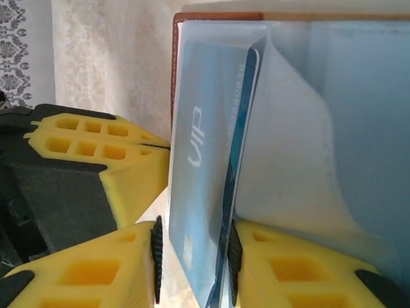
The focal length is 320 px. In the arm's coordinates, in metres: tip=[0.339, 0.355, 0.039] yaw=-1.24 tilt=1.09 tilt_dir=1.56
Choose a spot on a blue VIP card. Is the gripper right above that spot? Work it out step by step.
Blue VIP card: at (206, 161)
Going straight down, the gripper lands at: (221, 229)
Error right in the image ≈ -0.013 m
Error up in the image ≈ 0.018 m
Image right, in the arm's axes = (cos(yaw), sin(yaw)) = (cos(-1.24), sin(-1.24)) = (0.325, -0.946)
Image up, in the arm's axes = (-sin(yaw), cos(yaw)) = (0.946, 0.325)
Move = error right × image right + error up × image up = -0.013 × (0.325, -0.946) + 0.018 × (0.946, 0.325) = (0.013, 0.018) m
Target = tip + move = (0.339, 0.355) + (0.013, 0.018) = (0.352, 0.373) m
Length of the move = √(0.013² + 0.018²) = 0.022 m
Lined up (within 0.02 m)? 0.022 ≥ 0.02, so no
